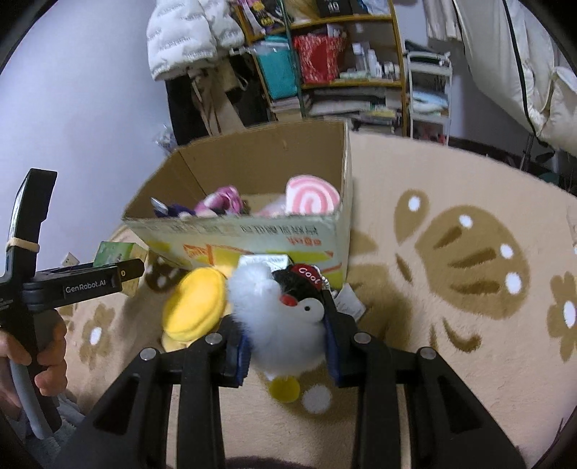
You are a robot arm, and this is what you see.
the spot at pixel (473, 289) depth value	167 millimetres
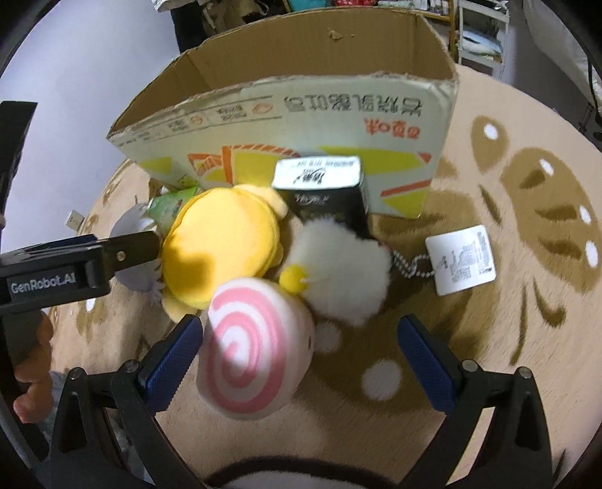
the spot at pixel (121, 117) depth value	137 millimetres
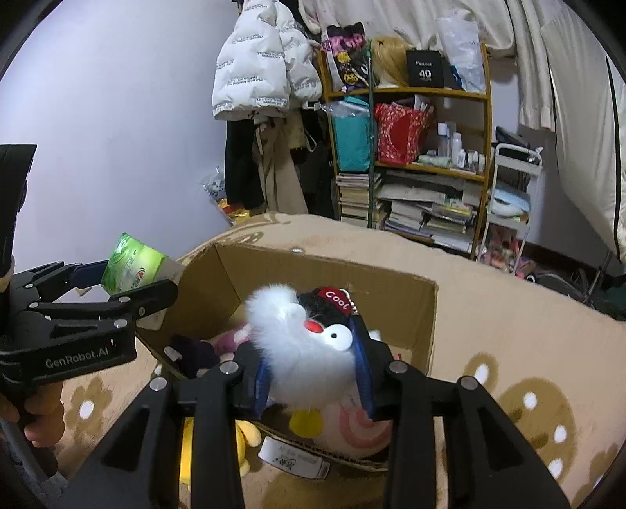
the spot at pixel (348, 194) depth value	1074 millimetres
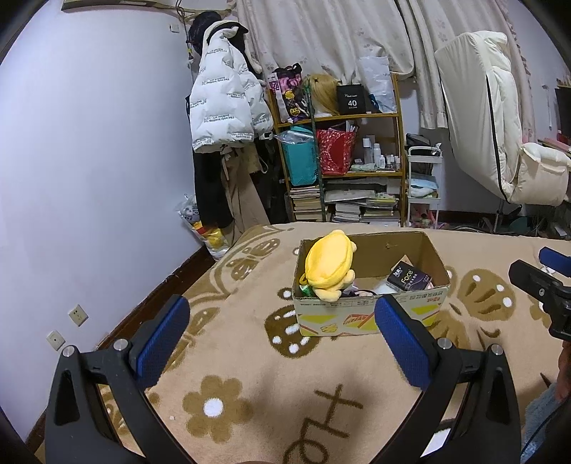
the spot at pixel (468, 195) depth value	1107 millimetres
